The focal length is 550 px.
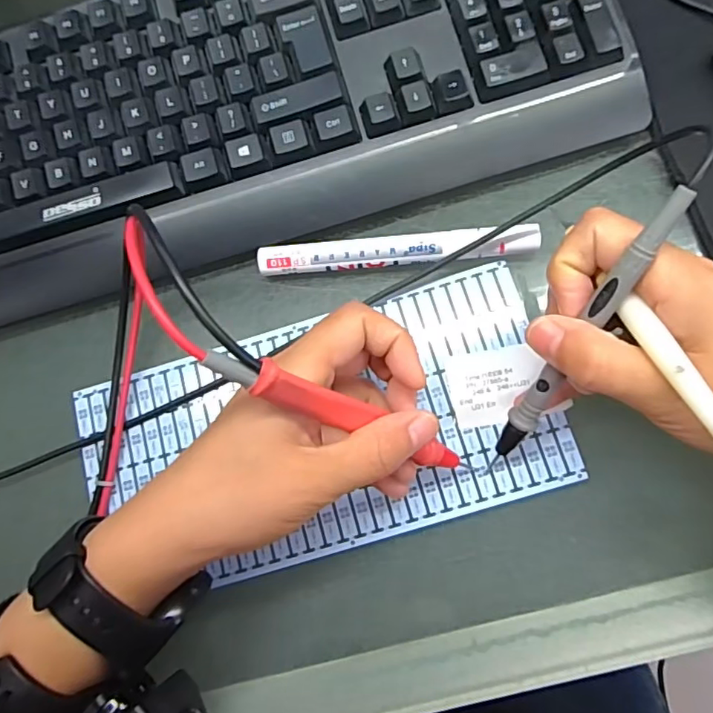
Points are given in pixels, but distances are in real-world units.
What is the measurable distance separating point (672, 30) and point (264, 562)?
1.165 ft

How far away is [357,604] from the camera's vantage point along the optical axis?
0.855 feet

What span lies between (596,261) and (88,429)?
0.256 m

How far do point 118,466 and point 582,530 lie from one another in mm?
228

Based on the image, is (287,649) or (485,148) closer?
(287,649)

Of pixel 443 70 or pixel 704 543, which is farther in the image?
pixel 443 70

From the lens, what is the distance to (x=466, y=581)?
25.9 cm

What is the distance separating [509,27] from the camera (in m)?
0.279

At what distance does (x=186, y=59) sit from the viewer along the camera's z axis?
0.945 feet

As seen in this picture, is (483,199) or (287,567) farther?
(483,199)

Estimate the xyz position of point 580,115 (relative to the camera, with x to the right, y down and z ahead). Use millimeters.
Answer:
(116, -125, 286)

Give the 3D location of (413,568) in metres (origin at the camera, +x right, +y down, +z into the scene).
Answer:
(0.027, 0.100, 0.261)

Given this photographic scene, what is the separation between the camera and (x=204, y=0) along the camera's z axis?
0.292m

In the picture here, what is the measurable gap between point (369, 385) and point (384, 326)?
0.042m

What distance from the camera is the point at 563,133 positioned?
29.0 cm

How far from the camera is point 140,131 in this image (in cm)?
28.6

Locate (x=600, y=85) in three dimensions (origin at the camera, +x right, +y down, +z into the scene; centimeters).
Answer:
(12.4, -13.8, 28.0)

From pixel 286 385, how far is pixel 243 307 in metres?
0.112

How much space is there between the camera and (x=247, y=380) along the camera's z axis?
18.8cm

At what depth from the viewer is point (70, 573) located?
7.73 inches

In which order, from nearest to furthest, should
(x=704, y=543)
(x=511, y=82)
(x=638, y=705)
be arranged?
(x=704, y=543), (x=511, y=82), (x=638, y=705)

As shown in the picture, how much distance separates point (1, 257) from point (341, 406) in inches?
8.37

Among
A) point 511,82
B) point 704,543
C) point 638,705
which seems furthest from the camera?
point 638,705
